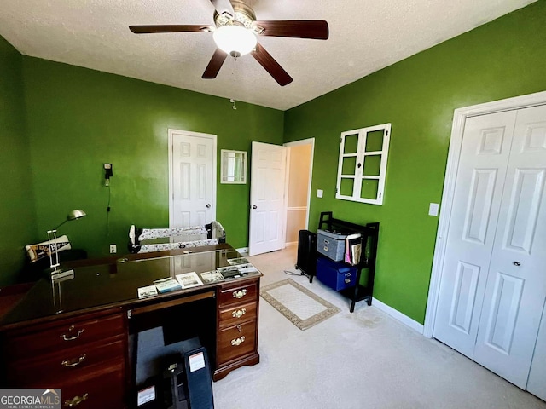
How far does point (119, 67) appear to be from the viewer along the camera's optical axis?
2703 millimetres

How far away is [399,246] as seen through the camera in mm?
2359

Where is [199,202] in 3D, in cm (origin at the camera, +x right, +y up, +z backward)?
(-124, 4, -364)

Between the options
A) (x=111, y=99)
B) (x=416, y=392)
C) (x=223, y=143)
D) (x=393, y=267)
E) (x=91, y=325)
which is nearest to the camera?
(x=91, y=325)

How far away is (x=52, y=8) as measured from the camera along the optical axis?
1.71 m

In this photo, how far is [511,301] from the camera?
164cm

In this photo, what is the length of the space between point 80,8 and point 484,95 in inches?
128

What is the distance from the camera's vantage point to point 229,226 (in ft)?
13.0

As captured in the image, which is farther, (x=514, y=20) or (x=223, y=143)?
(x=223, y=143)

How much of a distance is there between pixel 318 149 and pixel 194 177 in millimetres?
2061

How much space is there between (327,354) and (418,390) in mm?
653

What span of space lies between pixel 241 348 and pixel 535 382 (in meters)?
2.10

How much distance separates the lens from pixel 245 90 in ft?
10.7

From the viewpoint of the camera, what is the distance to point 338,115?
3.06 m

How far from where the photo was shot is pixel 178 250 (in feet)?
6.81

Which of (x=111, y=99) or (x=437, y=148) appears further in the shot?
(x=111, y=99)

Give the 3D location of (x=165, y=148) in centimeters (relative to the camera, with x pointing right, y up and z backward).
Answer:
(-162, 85, -329)

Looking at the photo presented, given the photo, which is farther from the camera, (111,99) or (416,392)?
(111,99)

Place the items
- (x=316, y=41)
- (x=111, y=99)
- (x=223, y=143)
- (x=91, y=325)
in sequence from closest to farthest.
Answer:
(x=91, y=325), (x=316, y=41), (x=111, y=99), (x=223, y=143)

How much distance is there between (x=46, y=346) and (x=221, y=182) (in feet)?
9.61

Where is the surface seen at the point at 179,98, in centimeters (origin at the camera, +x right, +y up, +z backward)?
(-142, 162, -330)

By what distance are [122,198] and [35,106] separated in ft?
4.45

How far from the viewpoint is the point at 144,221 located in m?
3.27
